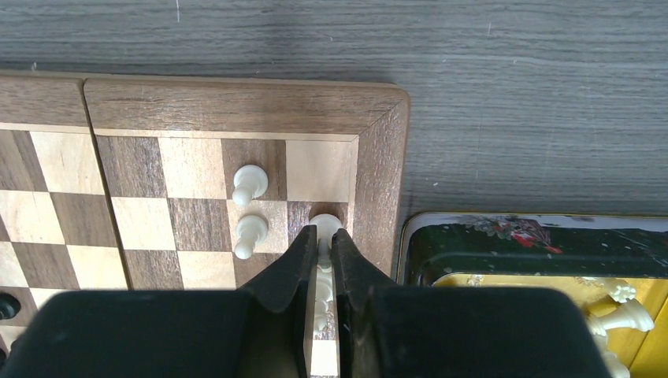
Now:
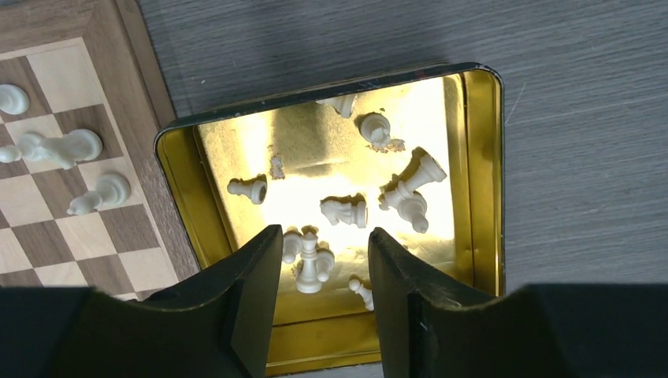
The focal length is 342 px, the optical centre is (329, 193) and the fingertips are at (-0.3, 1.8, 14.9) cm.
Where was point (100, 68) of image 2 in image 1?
[363, 168]
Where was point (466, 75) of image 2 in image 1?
out of view
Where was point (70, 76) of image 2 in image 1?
[326, 169]
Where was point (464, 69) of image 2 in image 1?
out of view
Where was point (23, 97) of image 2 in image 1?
[265, 181]
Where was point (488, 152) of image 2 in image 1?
out of view
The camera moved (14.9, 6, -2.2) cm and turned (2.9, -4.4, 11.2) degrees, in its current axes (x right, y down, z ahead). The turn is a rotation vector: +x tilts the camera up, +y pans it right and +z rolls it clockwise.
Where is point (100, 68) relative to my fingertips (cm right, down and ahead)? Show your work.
Same point in image 1: (363, 168)
Lens distortion: small
Without the rotation = (363, 168) rotated by (-2.9, 4.4, -11.2) degrees = (386, 176)
Disparity in x = 386 - 100 = 286 px
Pixels from centre = 386 - 329 = 57 px
Depth = (focal length × move right - pixels from centre × move ahead) / disparity = (342 × 14.9 - 57 × (-2.2)) / 286 = (5095.8 - (-125.4)) / 286 = 5221.2 / 286 = 18.3 cm
Right of the camera ≈ -12.5 cm
Down from the camera ≈ -6.8 cm
Offset = (right, down, depth) - fingertips = (-12.5, -6.8, 18.3) - (-0.3, 1.8, 14.9) = (-12.2, -8.6, 3.4) cm
Between the fingers? no
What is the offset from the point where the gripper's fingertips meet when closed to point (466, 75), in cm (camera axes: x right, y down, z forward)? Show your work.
Same point in image 1: out of view, so can't triangulate
Estimated depth ≈ 19.6 cm
Right of the camera = (x - centre x) × depth / focal length = (466 - 329) × 19.6 / 342 = 7.9 cm
Down from the camera = (y - centre y) × depth / focal length = (75 - 193) × 19.6 / 342 = -6.8 cm
Offset = (right, down, depth) - fingertips = (7.9, -6.8, 19.6) - (-0.3, 1.8, 14.9) = (8.2, -8.6, 4.7) cm
Between the fingers? no
